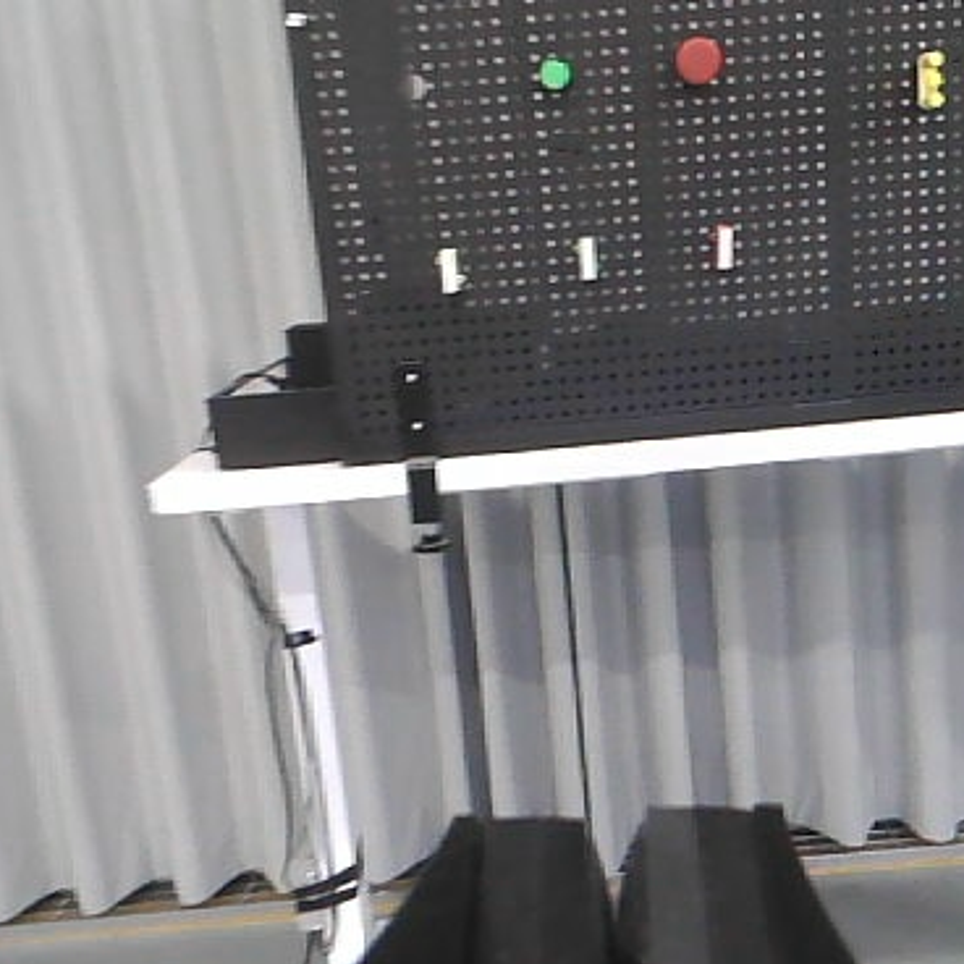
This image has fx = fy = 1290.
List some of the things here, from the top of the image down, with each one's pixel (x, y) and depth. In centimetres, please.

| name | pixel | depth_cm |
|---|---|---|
| red round knob | [700, 61] | 113.9 |
| green round knob | [554, 74] | 114.4 |
| yellow peg | [931, 77] | 116.3 |
| white peg | [588, 252] | 118.5 |
| black clamp | [409, 383] | 121.0 |

